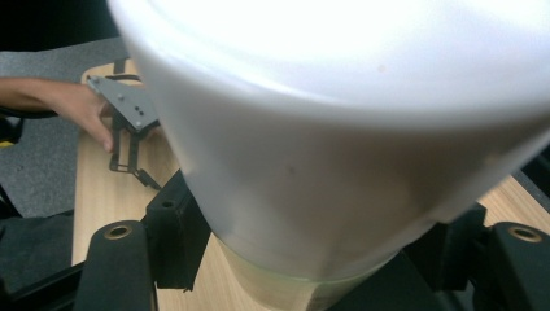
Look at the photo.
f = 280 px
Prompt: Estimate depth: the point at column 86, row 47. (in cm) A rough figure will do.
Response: 166 centimetres

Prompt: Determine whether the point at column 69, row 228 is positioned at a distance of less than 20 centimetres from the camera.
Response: no

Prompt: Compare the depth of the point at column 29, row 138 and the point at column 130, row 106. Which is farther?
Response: the point at column 29, row 138

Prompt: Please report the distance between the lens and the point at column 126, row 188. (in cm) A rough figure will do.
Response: 41 centimetres

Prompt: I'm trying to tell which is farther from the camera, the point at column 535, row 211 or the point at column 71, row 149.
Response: the point at column 71, row 149

